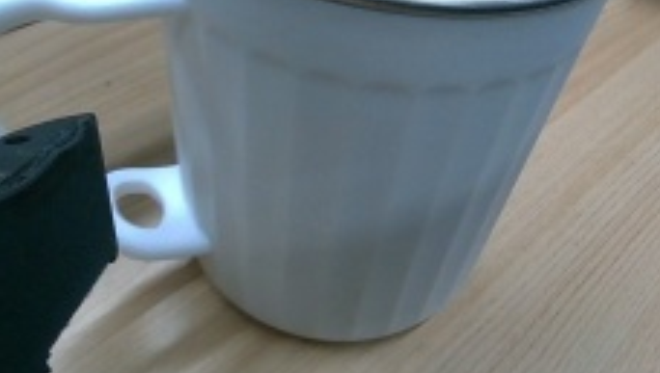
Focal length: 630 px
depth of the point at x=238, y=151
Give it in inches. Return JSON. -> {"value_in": 4.7}
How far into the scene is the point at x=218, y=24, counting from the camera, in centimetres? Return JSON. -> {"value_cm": 9.9}
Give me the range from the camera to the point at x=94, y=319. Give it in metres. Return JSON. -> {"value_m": 0.163}
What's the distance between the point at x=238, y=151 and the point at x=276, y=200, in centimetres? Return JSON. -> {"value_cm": 1.2}
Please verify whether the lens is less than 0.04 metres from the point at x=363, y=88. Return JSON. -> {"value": false}
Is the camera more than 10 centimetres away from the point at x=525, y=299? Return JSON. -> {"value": true}
